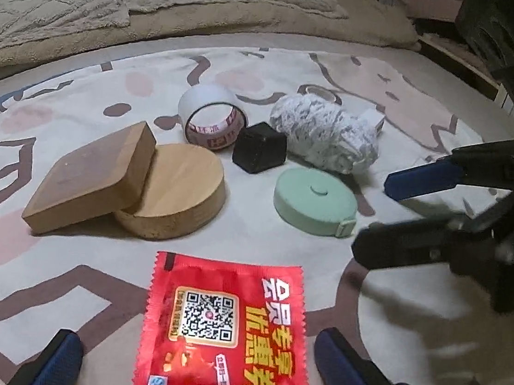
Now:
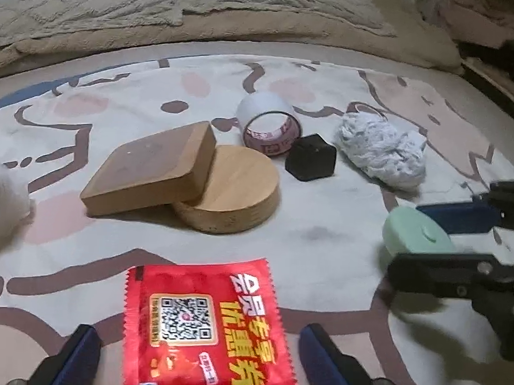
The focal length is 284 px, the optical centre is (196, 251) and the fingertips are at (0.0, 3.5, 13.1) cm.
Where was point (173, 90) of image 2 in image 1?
[117, 92]
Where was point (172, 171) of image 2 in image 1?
[107, 179]
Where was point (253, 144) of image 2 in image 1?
[198, 140]
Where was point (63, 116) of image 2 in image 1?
[8, 132]
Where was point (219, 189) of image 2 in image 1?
[159, 193]
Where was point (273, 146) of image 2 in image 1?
[219, 139]
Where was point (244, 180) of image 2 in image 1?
[187, 179]
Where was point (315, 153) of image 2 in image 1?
[263, 142]
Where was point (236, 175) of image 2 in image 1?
[177, 175]
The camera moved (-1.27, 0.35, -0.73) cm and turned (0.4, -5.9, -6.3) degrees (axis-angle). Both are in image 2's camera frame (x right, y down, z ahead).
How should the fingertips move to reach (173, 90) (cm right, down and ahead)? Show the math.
In image 1: (117, 92)
Lens distortion: too large to triangulate
Depth by eye ≈ 24.7 cm
Right of the camera ≈ -2.3 cm
Down from the camera ≈ -15.9 cm
Offset = (right, down, depth) - fingertips = (-2.3, -15.9, 24.7) - (0.0, 3.5, 13.1) = (-2.3, -19.4, 11.6) cm
Between the fingers? no
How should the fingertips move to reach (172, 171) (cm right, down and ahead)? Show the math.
In image 1: (107, 179)
Lens distortion: too large to triangulate
Depth by eye ≈ 13.4 cm
Right of the camera = (x - centre x) · depth / focal length = (172 - 196) · 13.4 / 284 = -1.1 cm
Down from the camera = (y - centre y) · depth / focal length = (171 - 251) · 13.4 / 284 = -3.8 cm
Offset = (right, down, depth) - fingertips = (-1.1, -3.8, 13.4) - (0.0, 3.5, 13.1) = (-1.1, -7.3, 0.3) cm
Between the fingers? no
